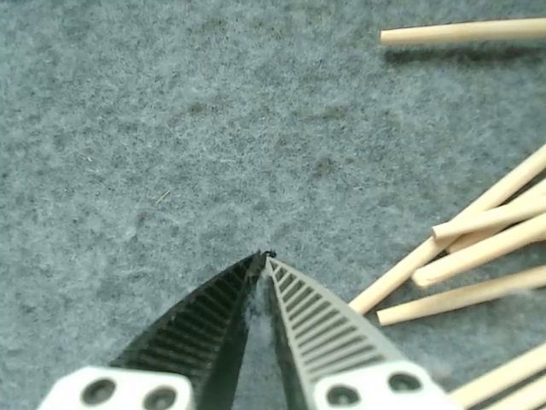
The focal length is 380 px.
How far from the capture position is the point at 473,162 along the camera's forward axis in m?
0.12

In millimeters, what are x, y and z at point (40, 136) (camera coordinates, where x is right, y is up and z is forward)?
(-88, 26, 146)

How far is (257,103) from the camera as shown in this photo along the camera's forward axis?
0.14m

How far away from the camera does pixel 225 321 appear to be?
9.6 centimetres

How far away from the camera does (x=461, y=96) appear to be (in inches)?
5.01

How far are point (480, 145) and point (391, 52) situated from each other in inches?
1.69

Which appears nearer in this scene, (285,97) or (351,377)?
(351,377)

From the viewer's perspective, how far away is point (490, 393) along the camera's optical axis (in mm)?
112

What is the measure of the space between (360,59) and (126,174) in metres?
0.09

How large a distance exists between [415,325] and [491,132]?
6.7 cm

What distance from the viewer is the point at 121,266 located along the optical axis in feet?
0.45

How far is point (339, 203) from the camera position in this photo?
0.425 ft

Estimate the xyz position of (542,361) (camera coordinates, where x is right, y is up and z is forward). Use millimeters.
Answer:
(78, -45, 111)

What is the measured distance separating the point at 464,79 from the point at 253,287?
0.316 feet

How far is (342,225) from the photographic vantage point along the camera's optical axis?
0.13 m

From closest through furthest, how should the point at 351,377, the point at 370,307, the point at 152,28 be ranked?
1. the point at 351,377
2. the point at 370,307
3. the point at 152,28

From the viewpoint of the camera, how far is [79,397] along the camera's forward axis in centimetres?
6.9

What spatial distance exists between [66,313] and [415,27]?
0.16 m

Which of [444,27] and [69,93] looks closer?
[444,27]

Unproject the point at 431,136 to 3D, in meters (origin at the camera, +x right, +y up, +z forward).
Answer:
(0.052, 0.022, 0.128)

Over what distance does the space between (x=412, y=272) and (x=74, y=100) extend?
0.445ft

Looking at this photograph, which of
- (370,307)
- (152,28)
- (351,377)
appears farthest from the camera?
(152,28)
